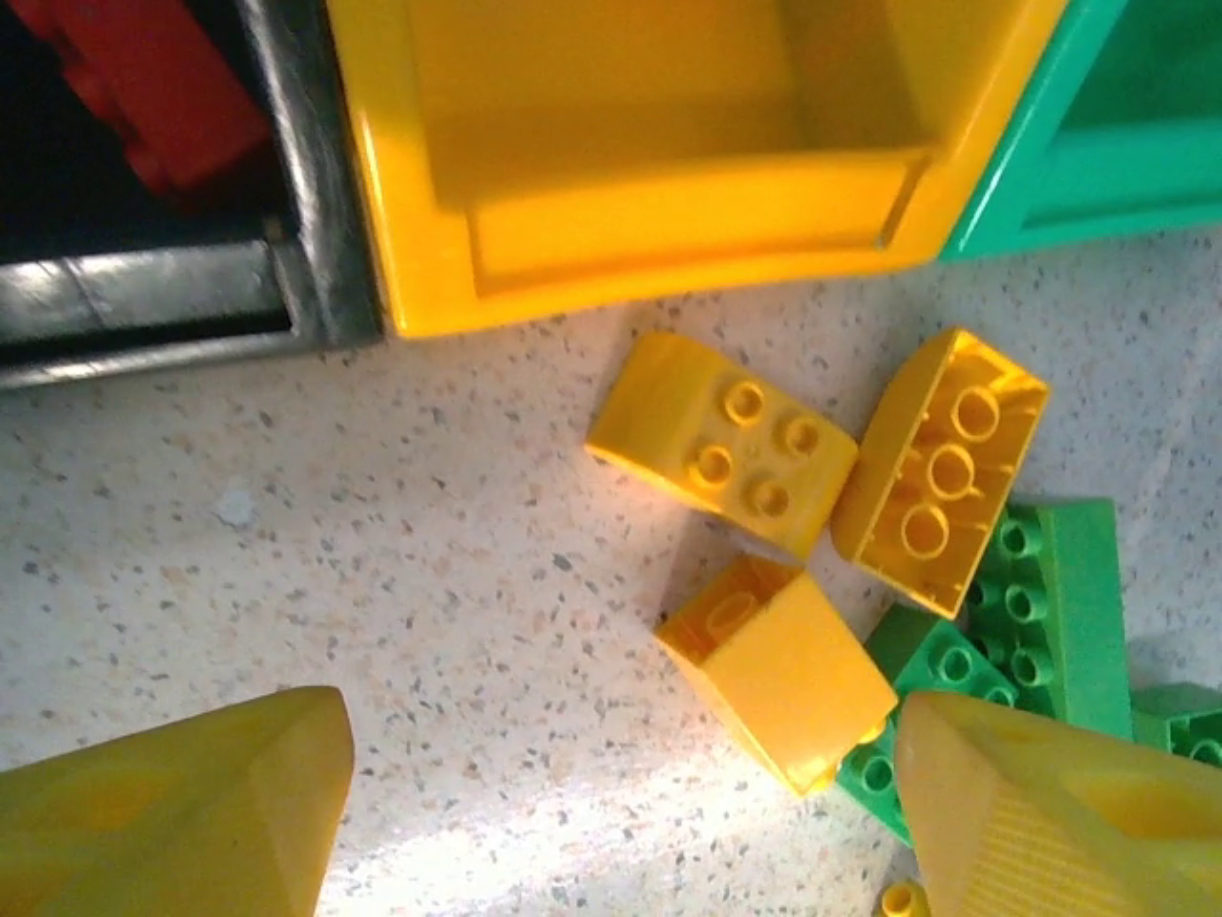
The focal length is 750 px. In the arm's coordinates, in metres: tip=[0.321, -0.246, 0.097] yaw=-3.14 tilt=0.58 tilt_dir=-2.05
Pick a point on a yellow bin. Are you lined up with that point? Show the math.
Yellow bin: at (569, 153)
Where the gripper would land: (518, 616)
Offset right in the picture ≈ 0.010 m
Offset up in the picture ≈ 0.108 m
Picture right, in the arm's axes = (cos(yaw), sin(yaw)) = (cos(-3.14), sin(-3.14)) = (-1.000, -0.002)
Picture up, in the arm's axes = (-sin(yaw), cos(yaw)) = (0.002, -1.000)
Move = offset right · picture right + offset up · picture up = 0.010 · (-1.000, -0.002) + 0.108 · (0.002, -1.000) = (-0.010, -0.108) m
Goal = tip + move = (0.321, -0.246) + (-0.010, -0.108) = (0.311, -0.354) m
Length of the move = √((-0.010)² + (-0.108)²) = 0.108 m
Lined up (within 0.02 m)? 0.108 ≥ 0.02, so no
